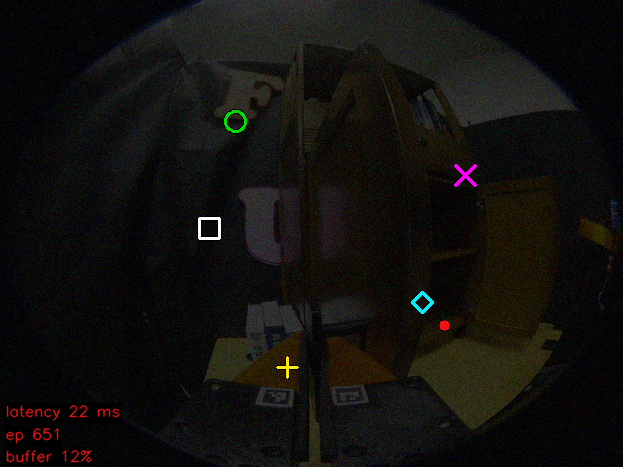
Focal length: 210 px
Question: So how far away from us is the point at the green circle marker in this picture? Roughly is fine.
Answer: Approx. 61 cm

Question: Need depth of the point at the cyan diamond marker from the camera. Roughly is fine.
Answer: Approx. 9 cm

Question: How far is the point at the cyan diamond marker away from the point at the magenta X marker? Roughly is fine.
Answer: Approx. 57 cm

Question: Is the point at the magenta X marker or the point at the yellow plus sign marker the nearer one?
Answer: The point at the yellow plus sign marker

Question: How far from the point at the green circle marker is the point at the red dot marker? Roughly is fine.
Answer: Approx. 107 cm

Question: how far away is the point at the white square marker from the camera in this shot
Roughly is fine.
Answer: Approx. 60 cm

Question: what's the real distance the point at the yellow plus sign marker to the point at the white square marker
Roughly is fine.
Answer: Approx. 61 cm

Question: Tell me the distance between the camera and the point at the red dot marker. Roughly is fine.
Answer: Approx. 52 cm

